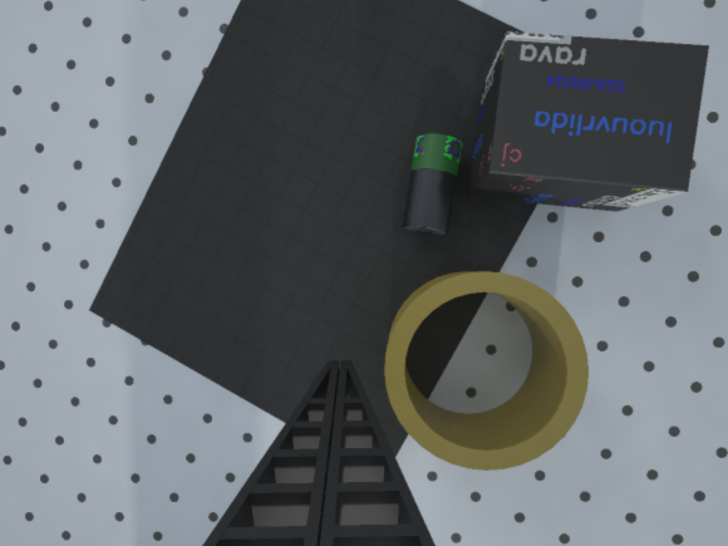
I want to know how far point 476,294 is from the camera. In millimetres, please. ~228 mm
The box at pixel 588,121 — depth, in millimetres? ~168 mm
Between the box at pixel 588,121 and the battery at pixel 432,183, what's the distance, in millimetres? ~74 mm
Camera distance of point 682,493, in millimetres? ~219 mm
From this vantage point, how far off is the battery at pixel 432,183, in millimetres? ~205 mm
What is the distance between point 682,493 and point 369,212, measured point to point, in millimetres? ~247 mm
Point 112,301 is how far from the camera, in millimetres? ~250 mm
